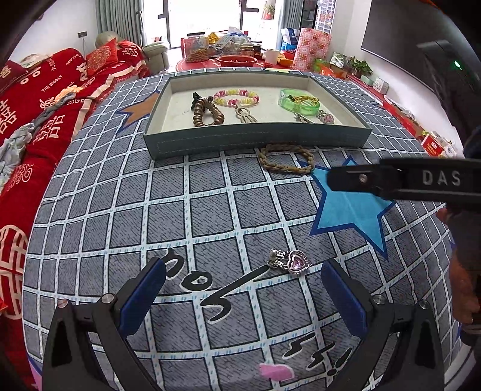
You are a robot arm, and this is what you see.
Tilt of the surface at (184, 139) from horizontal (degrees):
88 degrees
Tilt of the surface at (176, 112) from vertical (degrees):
87 degrees
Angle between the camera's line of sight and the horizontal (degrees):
54 degrees
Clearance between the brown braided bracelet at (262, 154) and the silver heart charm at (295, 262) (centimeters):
8.1 cm
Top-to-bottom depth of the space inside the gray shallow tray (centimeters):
3.0 cm
